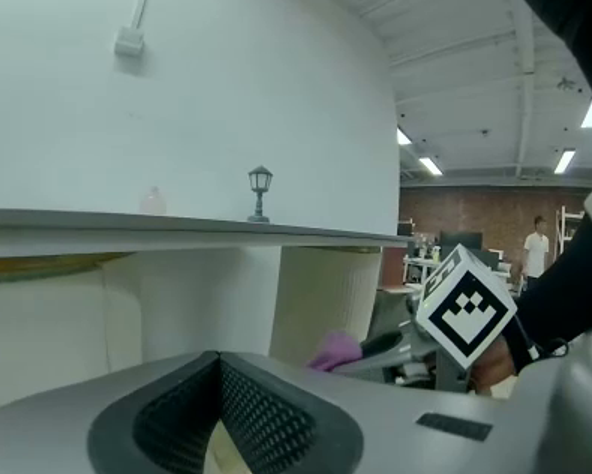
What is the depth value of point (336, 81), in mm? I'd say 1196 mm.
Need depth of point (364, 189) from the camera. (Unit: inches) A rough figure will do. Somewhere near 56 in.
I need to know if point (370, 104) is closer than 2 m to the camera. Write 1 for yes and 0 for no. 1
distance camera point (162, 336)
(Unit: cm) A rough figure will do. The camera is 62 cm from point (162, 336).
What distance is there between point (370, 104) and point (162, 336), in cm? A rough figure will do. Straight line: 179 cm.
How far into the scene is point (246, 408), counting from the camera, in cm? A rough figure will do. About 8 cm.
